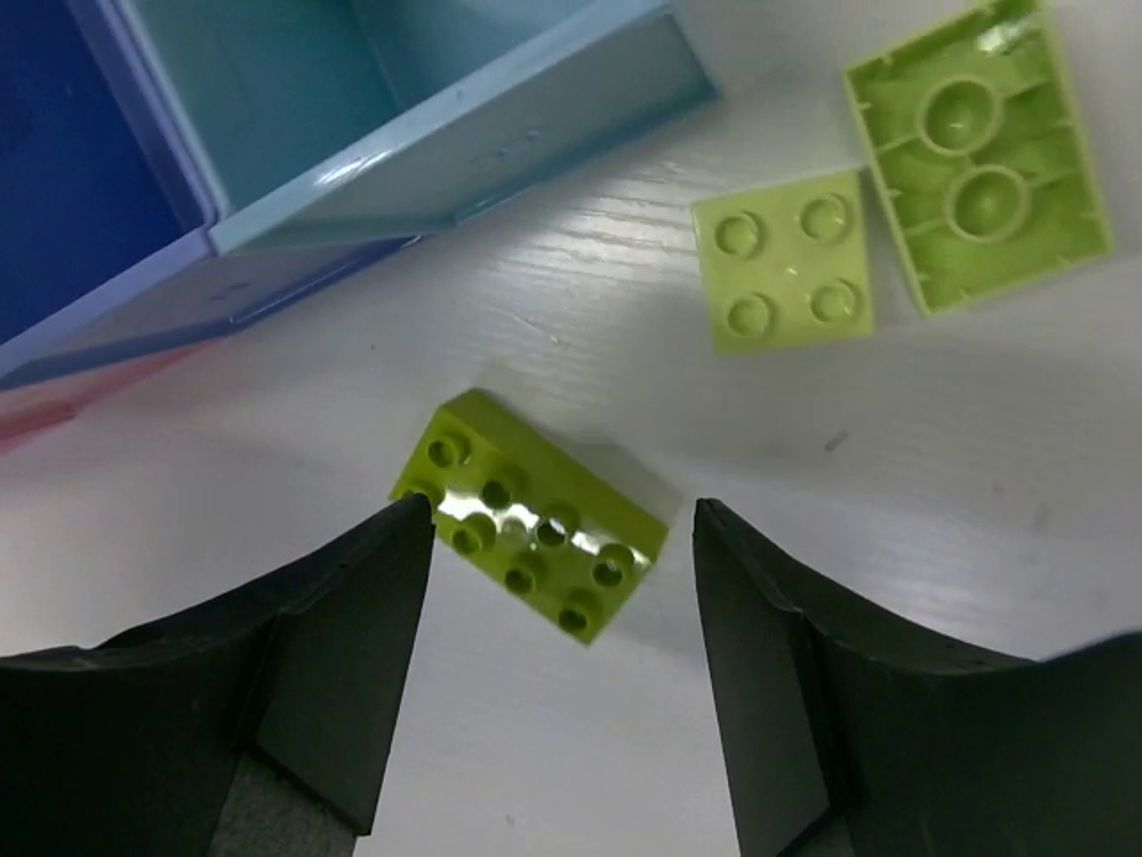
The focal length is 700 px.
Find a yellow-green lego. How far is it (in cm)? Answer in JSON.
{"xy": [521, 509], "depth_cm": 16.8}
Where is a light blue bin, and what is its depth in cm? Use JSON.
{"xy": [339, 120], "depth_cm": 14.1}
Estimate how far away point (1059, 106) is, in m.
0.115
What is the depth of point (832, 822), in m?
0.070
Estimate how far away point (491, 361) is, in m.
0.180
